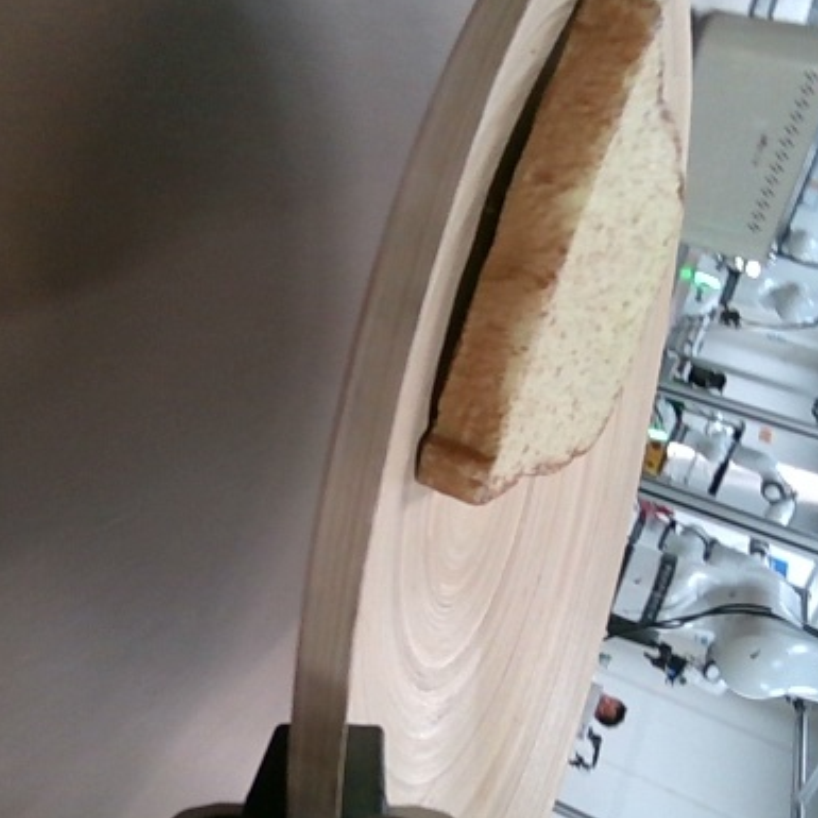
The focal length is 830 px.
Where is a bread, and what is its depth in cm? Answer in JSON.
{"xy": [574, 273], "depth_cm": 16.5}
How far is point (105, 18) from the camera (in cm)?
18.2
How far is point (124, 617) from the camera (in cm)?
27.7
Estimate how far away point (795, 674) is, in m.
1.064
